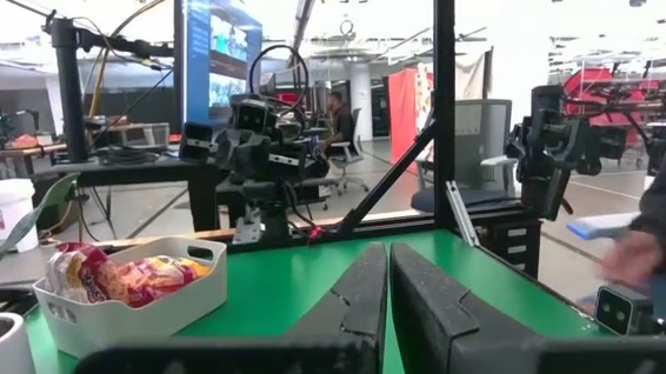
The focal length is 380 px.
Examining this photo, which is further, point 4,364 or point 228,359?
point 4,364

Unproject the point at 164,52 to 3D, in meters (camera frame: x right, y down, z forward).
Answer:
(-0.531, -0.425, 1.231)

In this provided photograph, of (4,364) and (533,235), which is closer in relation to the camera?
(4,364)

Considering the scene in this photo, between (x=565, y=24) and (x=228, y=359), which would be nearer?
(x=228, y=359)

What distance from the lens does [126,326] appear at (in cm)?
42.2

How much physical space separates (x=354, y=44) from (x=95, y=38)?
12.780 feet

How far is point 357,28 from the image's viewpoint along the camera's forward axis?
4594 mm

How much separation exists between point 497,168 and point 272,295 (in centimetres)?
216.5

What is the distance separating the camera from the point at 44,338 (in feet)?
1.61

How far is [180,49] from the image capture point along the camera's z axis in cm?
91.3

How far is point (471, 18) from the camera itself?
3.96m

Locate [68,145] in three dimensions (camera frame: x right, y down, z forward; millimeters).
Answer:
(-764, -120, 1138)

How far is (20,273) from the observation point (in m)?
2.90

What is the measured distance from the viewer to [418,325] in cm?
7.3

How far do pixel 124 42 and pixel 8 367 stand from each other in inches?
41.84

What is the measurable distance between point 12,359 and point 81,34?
1.01 meters

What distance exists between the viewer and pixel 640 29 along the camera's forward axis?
13.419 feet

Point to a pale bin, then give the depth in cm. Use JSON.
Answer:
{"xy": [127, 300], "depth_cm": 44.4}
